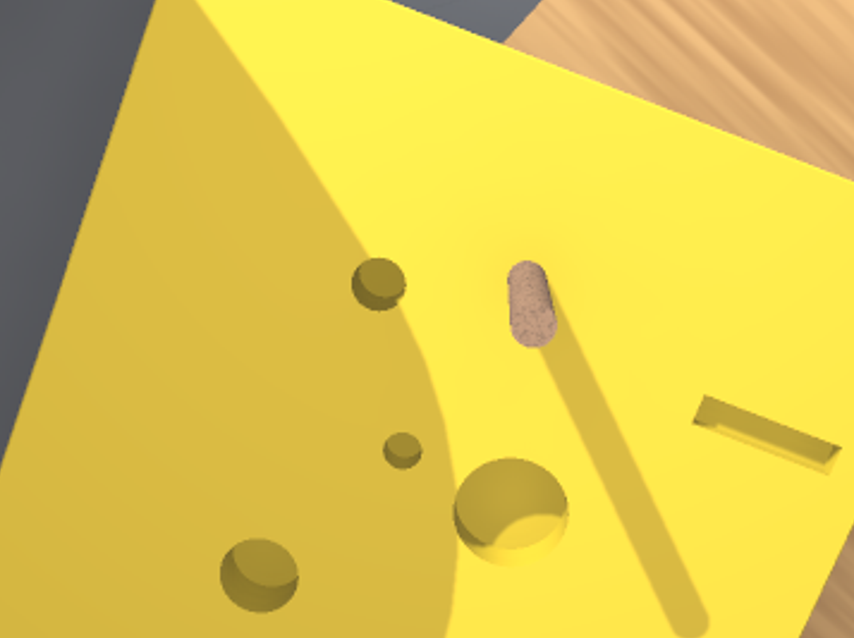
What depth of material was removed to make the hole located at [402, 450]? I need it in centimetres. 0.7 centimetres
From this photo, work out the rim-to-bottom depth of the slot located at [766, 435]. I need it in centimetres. 0.4 centimetres
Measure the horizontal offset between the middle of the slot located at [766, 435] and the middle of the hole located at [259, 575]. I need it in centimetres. 10.5 centimetres
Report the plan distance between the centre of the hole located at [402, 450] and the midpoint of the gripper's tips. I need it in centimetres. 1.7 centimetres
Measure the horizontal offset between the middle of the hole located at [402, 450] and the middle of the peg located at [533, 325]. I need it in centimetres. 4.2 centimetres
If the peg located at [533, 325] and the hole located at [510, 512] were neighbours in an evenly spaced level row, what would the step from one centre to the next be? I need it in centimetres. 4.7 centimetres
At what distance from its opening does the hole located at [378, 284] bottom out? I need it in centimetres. 1.4 centimetres
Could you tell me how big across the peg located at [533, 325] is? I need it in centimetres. 0.8 centimetres
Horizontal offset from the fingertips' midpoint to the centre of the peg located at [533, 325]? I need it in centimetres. 4.0 centimetres
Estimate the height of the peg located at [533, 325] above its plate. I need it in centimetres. 3.9 centimetres
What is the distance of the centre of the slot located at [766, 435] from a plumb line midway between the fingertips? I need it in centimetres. 5.5 centimetres
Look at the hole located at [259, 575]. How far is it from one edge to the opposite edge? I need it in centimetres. 1.6 centimetres
